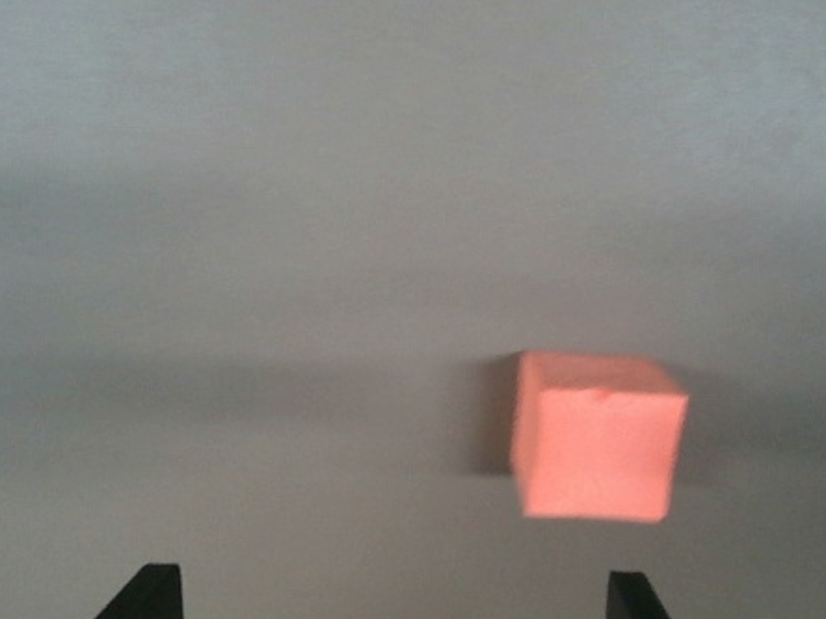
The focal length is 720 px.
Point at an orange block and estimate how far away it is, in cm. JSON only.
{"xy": [598, 419], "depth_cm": 30.7}
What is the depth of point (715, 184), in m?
0.33
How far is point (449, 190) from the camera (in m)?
0.34
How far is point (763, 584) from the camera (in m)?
0.39
